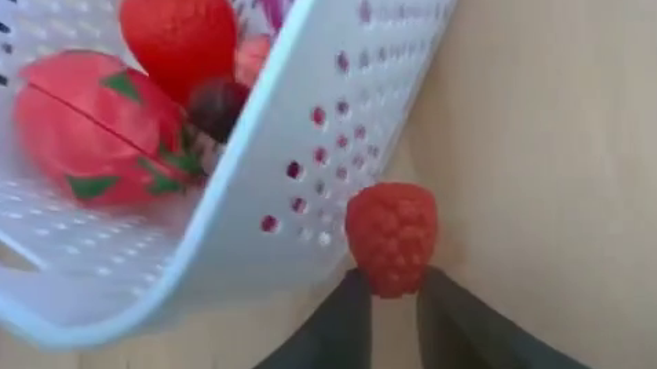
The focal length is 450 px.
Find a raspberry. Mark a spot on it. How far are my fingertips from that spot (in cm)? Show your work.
Where the fingertips would meet: pixel (397, 283), depth ≈ 10.9 cm
Raspberry: pixel (391, 237), depth ≈ 9.8 cm
Ahead = object depth − fingertip depth = 9.8 − 10.9 = -1.1 cm
Right of the fingertips ≈ -0.2 cm
Down from the fingertips ≈ -1.2 cm
Distance = √(ahead² + right² + down²) = √((-1.1)² + (-0.2)² + (-1.2)²) = 1.6 cm
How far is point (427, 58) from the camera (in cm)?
14.4
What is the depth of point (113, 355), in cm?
16.8
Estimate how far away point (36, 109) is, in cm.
14.4
